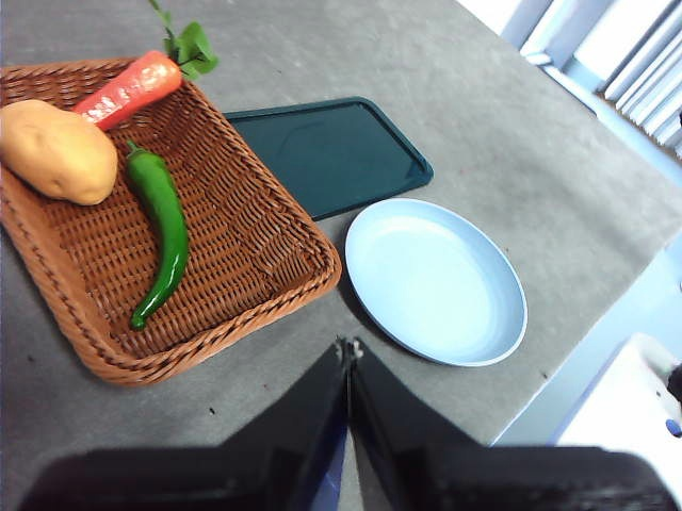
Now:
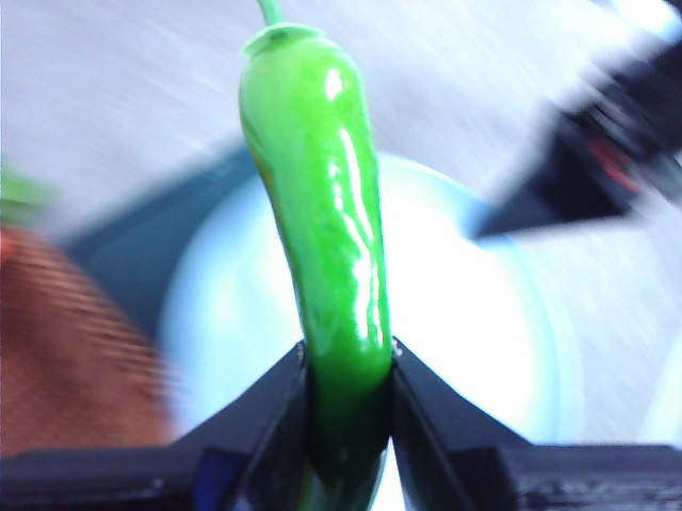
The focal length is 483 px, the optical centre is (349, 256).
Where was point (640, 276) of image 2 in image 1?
[578, 264]
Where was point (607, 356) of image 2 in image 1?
[546, 298]
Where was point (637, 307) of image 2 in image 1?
[573, 279]
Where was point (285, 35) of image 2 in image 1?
moved
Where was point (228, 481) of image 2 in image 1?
on the gripper
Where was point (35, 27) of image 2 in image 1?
out of view
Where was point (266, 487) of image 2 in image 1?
on the gripper
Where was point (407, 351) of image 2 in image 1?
on the gripper
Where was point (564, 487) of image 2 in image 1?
on the gripper
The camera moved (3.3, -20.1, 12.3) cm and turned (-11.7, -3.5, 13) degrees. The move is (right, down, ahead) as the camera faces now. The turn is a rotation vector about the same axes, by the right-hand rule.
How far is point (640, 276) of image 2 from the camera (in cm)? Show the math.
In image 1: (578, 264)
Lens distortion: small
Corrected for the turn = (578, 264) rotated by (11.7, 3.5, -13) degrees = (607, 105)
Parallax in y = 105 − 276 = -171 px
Pixels from centre = 105 − 256 = -151 px
Depth = (focal length × move down − pixels from centre × move ahead) ÷ parallax = (483 × (-20.1) − (-151) × 12.3) ÷ (-171) = (-9708.3 − (-1857.3)) ÷ (-171) = -7851 ÷ (-171) = 45.9 cm
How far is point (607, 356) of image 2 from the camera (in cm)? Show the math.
In image 1: (546, 298)
Lens distortion: small
Corrected for the turn = (546, 298) rotated by (11.7, 3.5, -13) degrees = (577, 149)
Parallax in y = 149 − 356 = -207 px
Pixels from centre = 149 − 256 = -107 px
Depth = (focal length × move down − pixels from centre × move ahead) ÷ parallax = (483 × (-20.1) − (-107) × 12.3) ÷ (-207) = (-9708.3 − (-1316.1)) ÷ (-207) = -8392.2 ÷ (-207) = 40.5 cm
